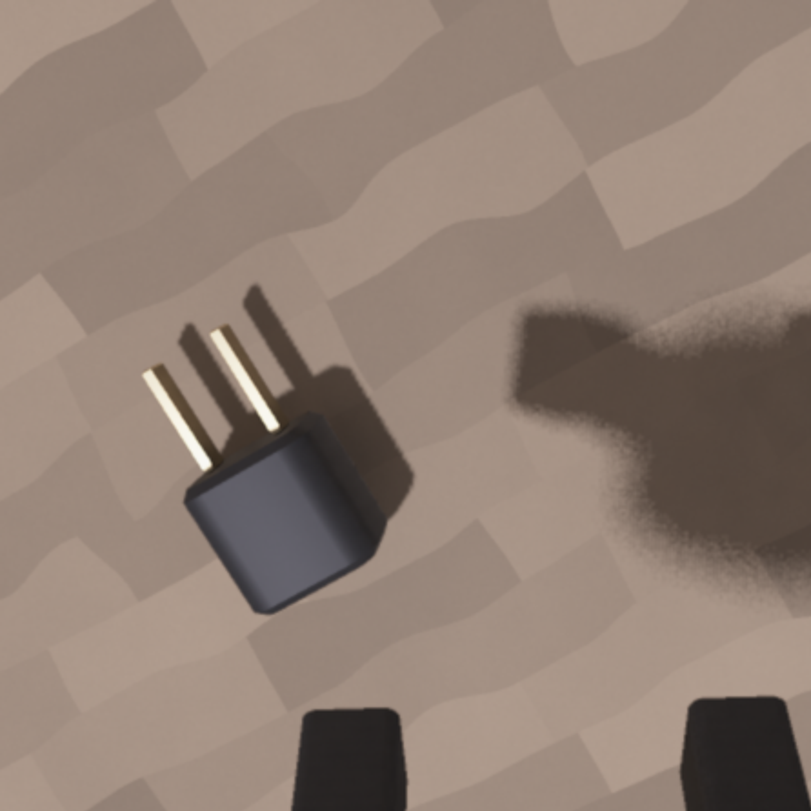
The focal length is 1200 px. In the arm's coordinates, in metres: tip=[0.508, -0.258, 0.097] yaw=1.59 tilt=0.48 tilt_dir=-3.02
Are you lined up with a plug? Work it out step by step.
Plug: pixel (275, 495)
Spot straight below the gripper: (545, 537)
Gap right in the image ≈ -0.041 m
Gap up in the image ≈ 0.014 m
Image right, in the arm's axes = (cos(yaw), sin(yaw)) = (cos(1.59), sin(1.59)) = (-0.019, 1.000)
Image up, in the arm's axes = (-sin(yaw), cos(yaw)) = (-1.000, -0.019)
Move = gap right × image right + gap up × image up = -0.041 × (-0.019, 1.000) + 0.014 × (-1.000, -0.019) = (-0.013, -0.041) m
New position = tip + move = (0.508, -0.258) + (-0.013, -0.041) = (0.495, -0.299) m
Distance to move = √((-0.013)² + (-0.041)²) = 0.043 m
Lined up (within 0.02 m)? 0.043 ≥ 0.02, so no
